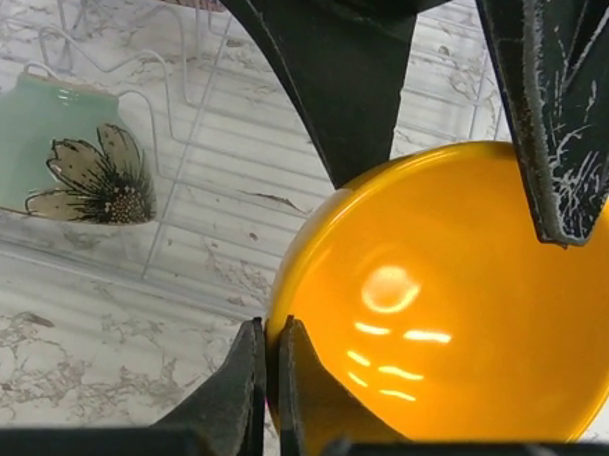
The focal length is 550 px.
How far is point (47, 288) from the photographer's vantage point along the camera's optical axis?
1.200ft

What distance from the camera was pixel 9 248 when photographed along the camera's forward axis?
0.371 metres

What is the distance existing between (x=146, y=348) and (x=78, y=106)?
166 millimetres

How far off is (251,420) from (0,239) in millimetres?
358

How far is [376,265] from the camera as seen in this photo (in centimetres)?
18.0

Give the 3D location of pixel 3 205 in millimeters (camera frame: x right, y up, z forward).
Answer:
(-143, 11, 251)

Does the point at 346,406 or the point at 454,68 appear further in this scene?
the point at 454,68

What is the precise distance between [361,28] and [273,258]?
0.685ft

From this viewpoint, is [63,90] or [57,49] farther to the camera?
[57,49]

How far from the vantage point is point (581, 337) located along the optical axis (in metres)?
0.170

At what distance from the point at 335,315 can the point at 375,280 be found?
1.8cm

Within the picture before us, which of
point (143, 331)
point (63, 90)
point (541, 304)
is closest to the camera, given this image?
point (541, 304)

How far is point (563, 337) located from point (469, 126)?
274 millimetres

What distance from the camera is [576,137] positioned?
4.74 inches

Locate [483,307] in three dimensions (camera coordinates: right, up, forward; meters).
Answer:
(0.060, -0.027, 0.185)

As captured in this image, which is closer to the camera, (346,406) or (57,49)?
(346,406)

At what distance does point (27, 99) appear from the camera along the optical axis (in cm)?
27.3

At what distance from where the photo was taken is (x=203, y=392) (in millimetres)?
91

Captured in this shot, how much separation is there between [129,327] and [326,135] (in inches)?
9.15

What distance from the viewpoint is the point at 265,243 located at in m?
0.385

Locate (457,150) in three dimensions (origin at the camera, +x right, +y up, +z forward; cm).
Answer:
(3.8, 1.9, 13.8)

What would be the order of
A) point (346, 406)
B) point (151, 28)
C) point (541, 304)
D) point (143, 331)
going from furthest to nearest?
point (151, 28), point (143, 331), point (541, 304), point (346, 406)

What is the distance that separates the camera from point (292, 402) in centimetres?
8.7
